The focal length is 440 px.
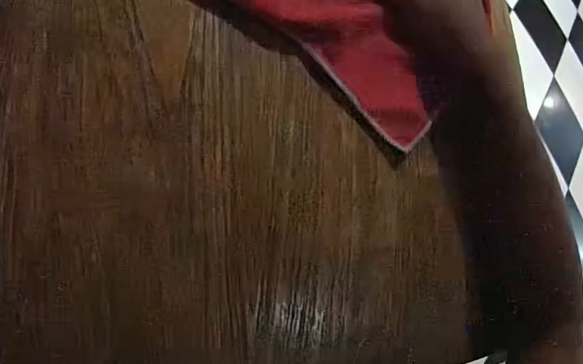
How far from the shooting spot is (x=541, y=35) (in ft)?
5.712

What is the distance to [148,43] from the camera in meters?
0.265

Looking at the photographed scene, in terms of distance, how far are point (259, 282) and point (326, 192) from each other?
7.9 cm

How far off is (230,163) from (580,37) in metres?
2.463

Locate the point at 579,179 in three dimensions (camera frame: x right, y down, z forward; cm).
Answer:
(132.6, 0.1, 169.3)

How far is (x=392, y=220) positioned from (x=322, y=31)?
0.502ft

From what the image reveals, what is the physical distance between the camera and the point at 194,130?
273mm

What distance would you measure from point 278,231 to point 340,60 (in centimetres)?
13.6

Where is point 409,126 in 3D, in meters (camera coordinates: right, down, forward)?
(0.095, -0.044, 0.342)

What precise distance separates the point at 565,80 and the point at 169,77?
6.920 feet

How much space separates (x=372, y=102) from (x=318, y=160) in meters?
0.066

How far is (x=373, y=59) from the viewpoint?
0.334 meters

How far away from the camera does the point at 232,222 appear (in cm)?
27.7

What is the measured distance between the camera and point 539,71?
1641 millimetres

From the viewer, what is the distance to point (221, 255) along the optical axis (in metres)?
0.271

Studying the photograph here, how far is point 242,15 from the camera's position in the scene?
29.6 cm

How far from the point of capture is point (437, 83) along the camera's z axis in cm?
35.0

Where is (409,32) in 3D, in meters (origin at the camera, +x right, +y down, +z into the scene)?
(0.101, -0.124, 0.344)
